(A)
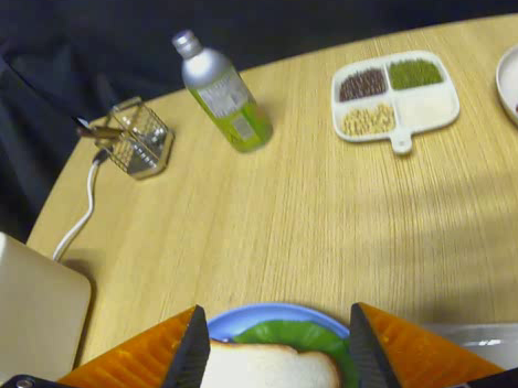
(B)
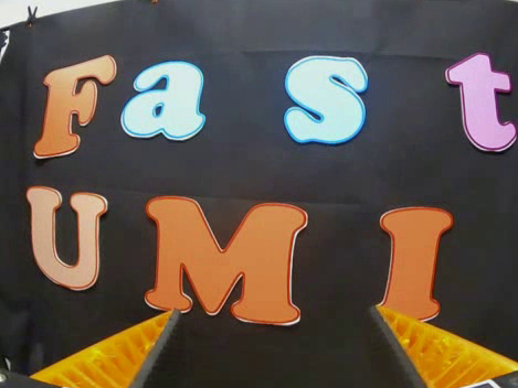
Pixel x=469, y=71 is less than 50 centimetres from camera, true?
No.

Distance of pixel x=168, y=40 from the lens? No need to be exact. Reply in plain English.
Looks like 95 centimetres.

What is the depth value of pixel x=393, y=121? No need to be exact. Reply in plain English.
About 79 centimetres.

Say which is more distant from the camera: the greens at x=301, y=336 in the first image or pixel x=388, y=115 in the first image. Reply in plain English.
Pixel x=388, y=115 in the first image is the farther one.

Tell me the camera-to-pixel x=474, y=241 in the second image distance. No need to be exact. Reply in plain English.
That's 73 centimetres.

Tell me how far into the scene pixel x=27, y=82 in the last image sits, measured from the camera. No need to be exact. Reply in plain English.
Close to 106 centimetres.

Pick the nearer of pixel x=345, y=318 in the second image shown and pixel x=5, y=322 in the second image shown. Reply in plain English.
Pixel x=345, y=318 in the second image shown is closer to the camera.

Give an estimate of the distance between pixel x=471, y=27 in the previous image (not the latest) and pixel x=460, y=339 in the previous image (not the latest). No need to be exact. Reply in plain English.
About 55 centimetres apart.

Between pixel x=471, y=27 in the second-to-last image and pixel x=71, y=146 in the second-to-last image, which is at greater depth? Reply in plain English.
I think pixel x=71, y=146 in the second-to-last image.

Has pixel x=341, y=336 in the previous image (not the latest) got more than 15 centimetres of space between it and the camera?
Yes.

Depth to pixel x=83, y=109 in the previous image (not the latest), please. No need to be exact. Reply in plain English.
Around 108 centimetres.

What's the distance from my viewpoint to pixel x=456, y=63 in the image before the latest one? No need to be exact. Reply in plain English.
Its depth is about 44 centimetres.

